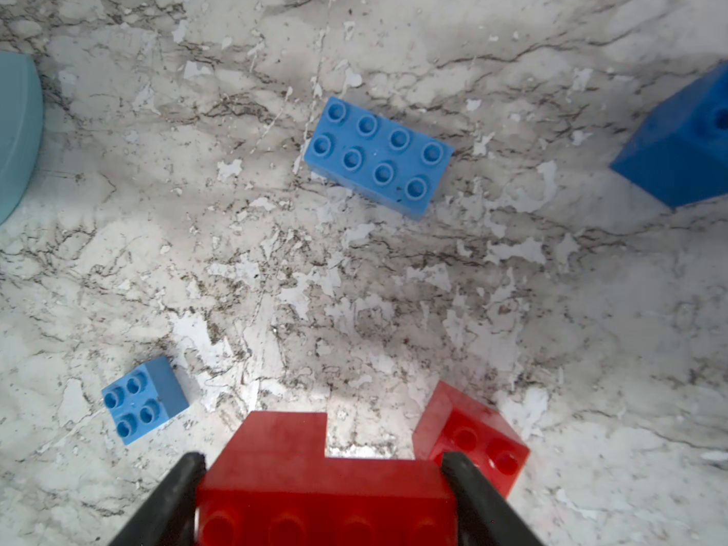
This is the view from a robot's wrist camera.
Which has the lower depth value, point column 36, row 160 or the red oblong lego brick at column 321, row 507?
the red oblong lego brick at column 321, row 507
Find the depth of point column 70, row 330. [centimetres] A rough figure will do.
19 centimetres
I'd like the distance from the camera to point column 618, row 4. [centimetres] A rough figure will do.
18 centimetres
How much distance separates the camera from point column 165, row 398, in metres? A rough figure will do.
0.17 metres
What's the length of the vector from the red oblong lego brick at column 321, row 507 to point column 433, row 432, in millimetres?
95 millimetres
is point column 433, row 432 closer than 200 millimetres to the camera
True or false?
true
